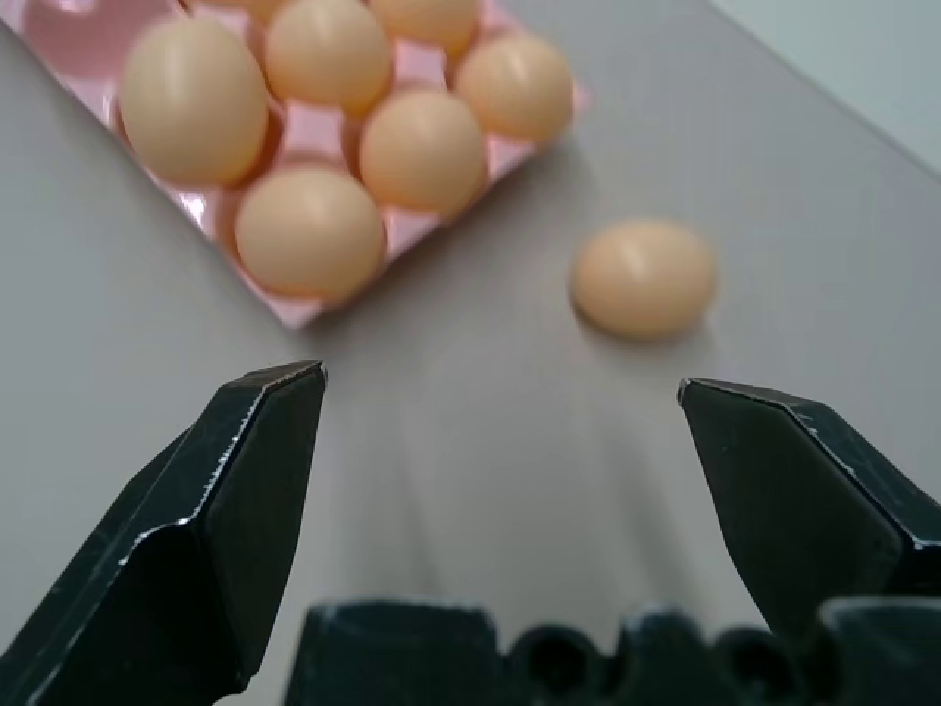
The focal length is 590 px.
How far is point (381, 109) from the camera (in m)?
0.183
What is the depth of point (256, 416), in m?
0.069
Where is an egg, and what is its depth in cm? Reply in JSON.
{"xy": [646, 278], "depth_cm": 18.1}
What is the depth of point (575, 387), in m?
0.192
